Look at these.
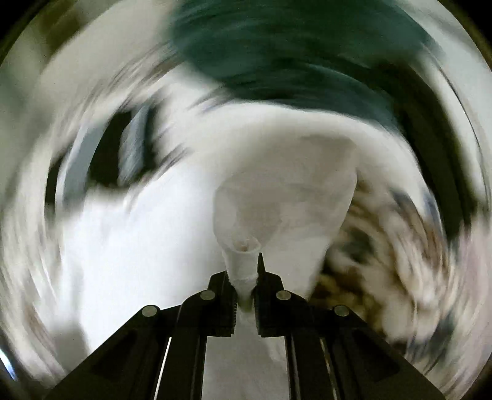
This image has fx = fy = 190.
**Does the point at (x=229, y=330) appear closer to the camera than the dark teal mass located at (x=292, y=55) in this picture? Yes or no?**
yes

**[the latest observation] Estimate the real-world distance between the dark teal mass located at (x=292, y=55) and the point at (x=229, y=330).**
Somewhere around 11 inches.

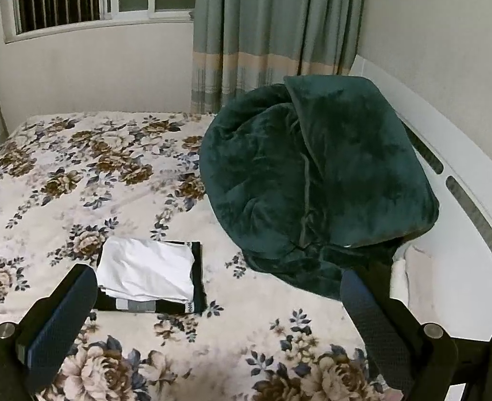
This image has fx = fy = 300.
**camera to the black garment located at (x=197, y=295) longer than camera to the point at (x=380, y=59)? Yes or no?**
no

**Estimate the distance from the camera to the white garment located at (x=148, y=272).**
Maybe 27 inches.

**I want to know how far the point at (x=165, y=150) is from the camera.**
The camera is 45 inches from the point at (x=165, y=150).

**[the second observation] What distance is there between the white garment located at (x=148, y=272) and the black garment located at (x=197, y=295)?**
5 inches

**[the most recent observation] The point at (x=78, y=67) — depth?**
Around 54 inches.

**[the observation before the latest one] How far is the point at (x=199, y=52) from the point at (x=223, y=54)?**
They're about 2 inches apart.

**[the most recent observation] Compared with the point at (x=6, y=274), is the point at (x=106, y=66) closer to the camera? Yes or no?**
no

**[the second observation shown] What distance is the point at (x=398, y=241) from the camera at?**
It's about 33 inches away.

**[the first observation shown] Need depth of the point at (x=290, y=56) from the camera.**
Estimated at 7 inches.

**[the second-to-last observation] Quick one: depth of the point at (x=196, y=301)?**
Estimated at 3 inches.

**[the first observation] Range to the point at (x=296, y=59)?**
About 7 inches.

